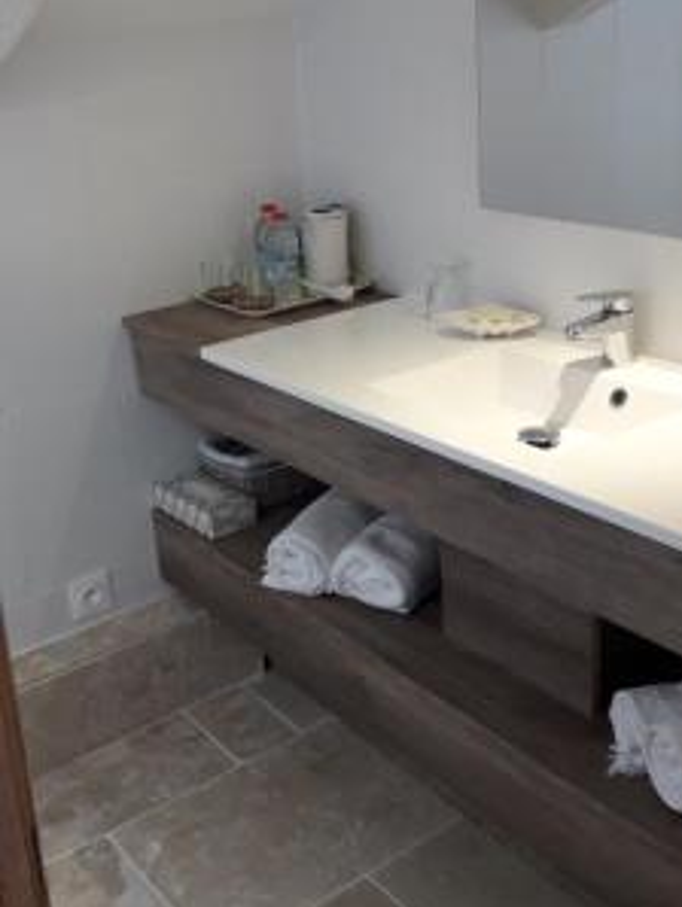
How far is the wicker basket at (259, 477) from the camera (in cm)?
257.4
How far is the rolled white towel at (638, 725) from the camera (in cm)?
175.0
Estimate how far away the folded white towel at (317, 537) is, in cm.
230.7
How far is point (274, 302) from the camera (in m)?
2.495
